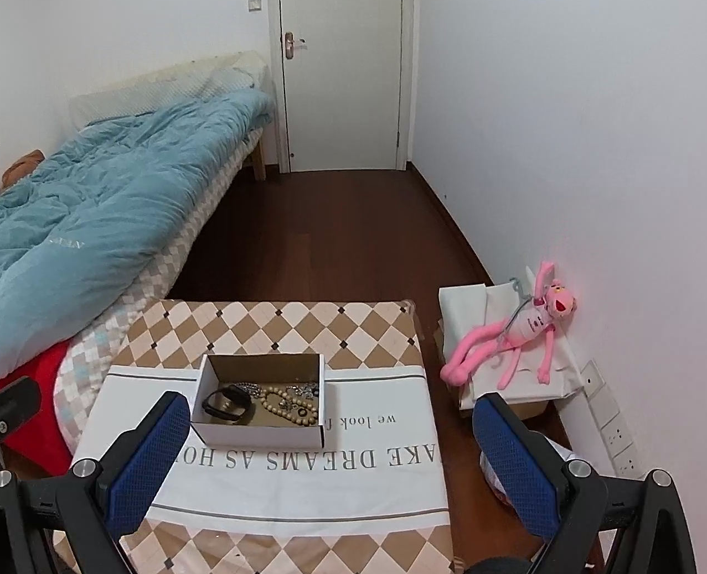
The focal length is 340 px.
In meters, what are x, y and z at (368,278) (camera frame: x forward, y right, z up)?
(1.452, 0.064, 0.036)

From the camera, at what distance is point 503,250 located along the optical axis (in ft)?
3.935

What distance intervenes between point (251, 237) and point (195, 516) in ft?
4.855

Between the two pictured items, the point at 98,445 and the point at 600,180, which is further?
the point at 600,180

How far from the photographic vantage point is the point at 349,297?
4.458 ft

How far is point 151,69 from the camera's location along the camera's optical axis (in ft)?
5.424

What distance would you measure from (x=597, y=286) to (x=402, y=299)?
0.784m

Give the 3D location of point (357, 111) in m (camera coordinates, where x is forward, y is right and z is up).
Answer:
(2.119, 0.046, 1.201)

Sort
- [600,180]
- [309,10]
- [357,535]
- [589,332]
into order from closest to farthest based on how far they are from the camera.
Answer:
[357,535], [600,180], [589,332], [309,10]

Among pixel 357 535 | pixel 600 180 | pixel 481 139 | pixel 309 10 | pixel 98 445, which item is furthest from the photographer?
pixel 309 10

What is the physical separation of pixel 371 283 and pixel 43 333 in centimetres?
118.9

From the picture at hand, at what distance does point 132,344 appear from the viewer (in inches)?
21.83

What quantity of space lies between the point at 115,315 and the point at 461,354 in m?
0.836

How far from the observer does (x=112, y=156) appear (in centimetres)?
123.1

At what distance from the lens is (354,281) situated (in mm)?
1435

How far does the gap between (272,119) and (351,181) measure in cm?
68.0

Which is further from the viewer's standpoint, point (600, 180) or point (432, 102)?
point (432, 102)

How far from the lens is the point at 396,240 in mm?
1689

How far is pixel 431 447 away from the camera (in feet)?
1.436

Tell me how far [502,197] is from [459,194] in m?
0.441

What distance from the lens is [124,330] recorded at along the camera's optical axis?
58.2 cm

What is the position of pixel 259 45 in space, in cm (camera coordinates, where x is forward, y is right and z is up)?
(172.3, -56.8, 155.5)

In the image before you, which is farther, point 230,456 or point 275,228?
point 275,228
